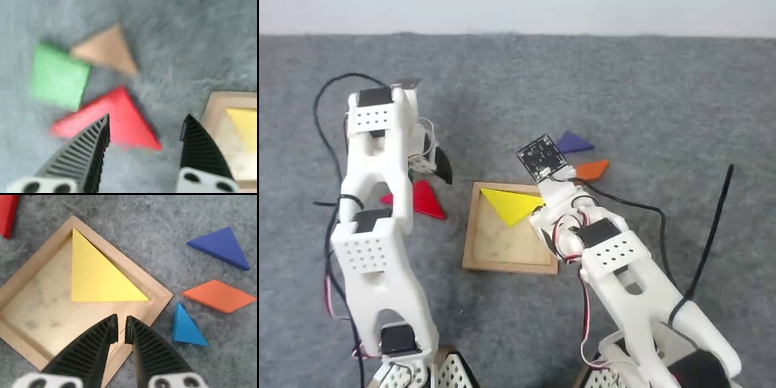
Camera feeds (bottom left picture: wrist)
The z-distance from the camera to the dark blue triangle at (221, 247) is 18.1 centimeters.
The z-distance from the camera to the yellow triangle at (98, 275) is 16.3 centimeters.
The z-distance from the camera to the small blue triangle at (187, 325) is 16.5 centimeters.
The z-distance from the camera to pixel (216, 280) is 18.3 centimeters.
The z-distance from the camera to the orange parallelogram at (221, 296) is 17.2 centimeters.
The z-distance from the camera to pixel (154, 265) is 18.0 centimeters.
